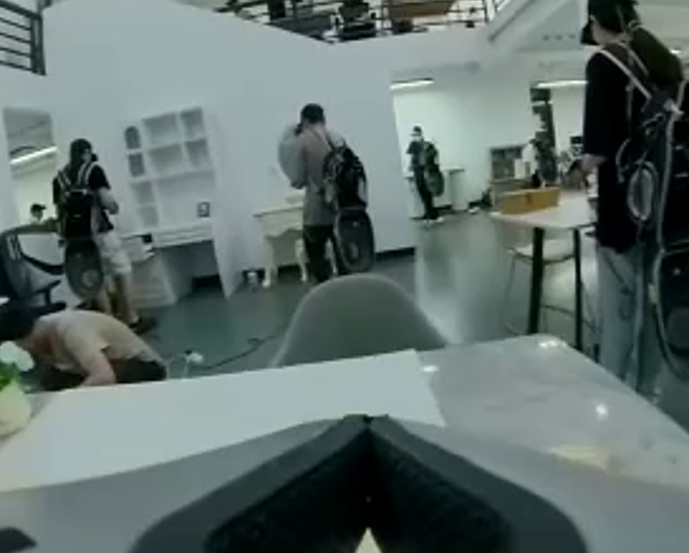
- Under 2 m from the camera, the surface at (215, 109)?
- No.
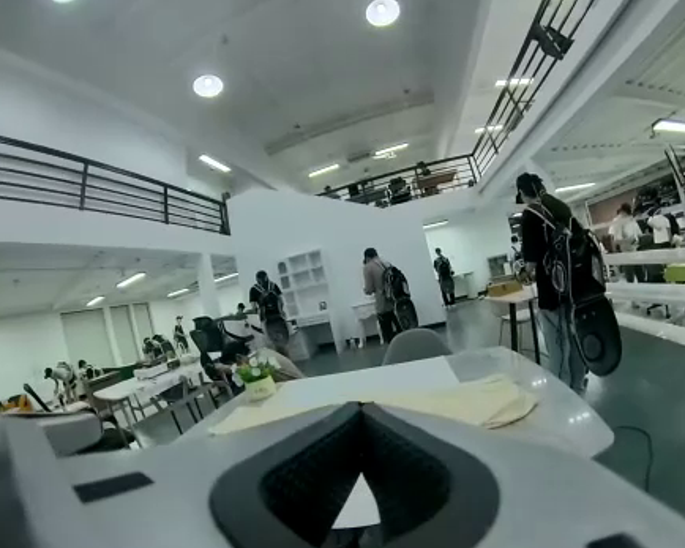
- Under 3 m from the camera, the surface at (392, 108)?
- No.
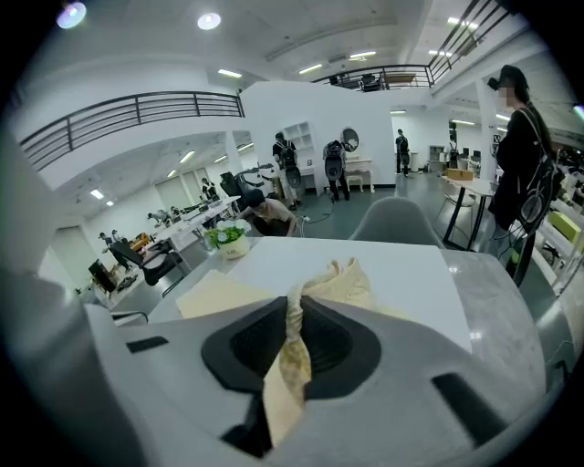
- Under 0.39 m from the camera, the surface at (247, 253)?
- No.
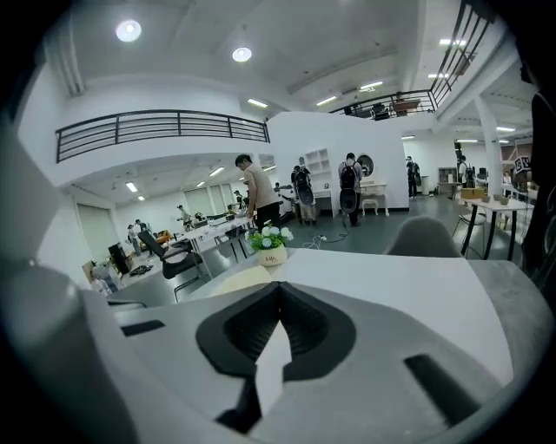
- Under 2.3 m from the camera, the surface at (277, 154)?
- No.
